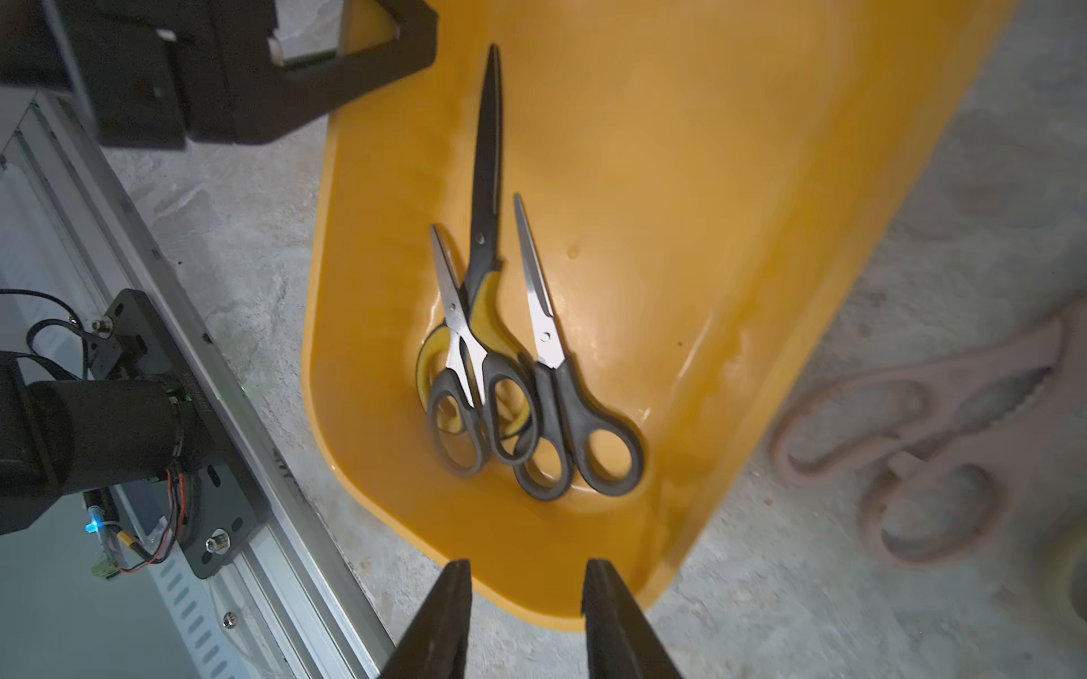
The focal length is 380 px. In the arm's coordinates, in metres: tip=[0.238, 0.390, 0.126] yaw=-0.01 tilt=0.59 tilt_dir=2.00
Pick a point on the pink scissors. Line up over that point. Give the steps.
Pink scissors: at (957, 383)
Going straight down, the gripper lands at: (587, 477)
Offset right in the image ≈ 0.149 m
Offset up in the image ≈ 0.043 m
Image right, in the arm's axes = (cos(yaw), sin(yaw)) = (cos(-0.01), sin(-0.01)) = (1.000, -0.010)
Image up, in the arm's axes = (-sin(yaw), cos(yaw)) = (0.010, 1.000)
Move = offset right * image right + offset up * image up = 0.149 * (1.000, -0.010) + 0.043 * (0.010, 1.000) = (0.149, 0.042) m
Goal = tip + move = (0.238, 0.390) + (0.149, 0.042) = (0.387, 0.432) m
Distance to move = sqrt(0.149^2 + 0.042^2) = 0.155 m
Lined up already (within 0.02 m)? 0.155 >= 0.02, so no
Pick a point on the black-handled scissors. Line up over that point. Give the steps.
Black-handled scissors: at (571, 416)
Going straight down, the gripper lands at: (587, 477)
Offset right in the image ≈ -0.007 m
Offset up in the image ≈ 0.028 m
Image right, in the arm's axes = (cos(yaw), sin(yaw)) = (cos(-0.01), sin(-0.01)) = (1.000, -0.010)
Image up, in the arm's axes = (-sin(yaw), cos(yaw)) = (0.010, 1.000)
Move = offset right * image right + offset up * image up = -0.007 * (1.000, -0.010) + 0.028 * (0.010, 1.000) = (-0.007, 0.028) m
Goal = tip + move = (0.238, 0.390) + (-0.007, 0.028) = (0.231, 0.418) m
Distance to move = sqrt((-0.007)^2 + 0.028^2) = 0.029 m
Lined up already (within 0.02 m)? 0.029 >= 0.02, so no
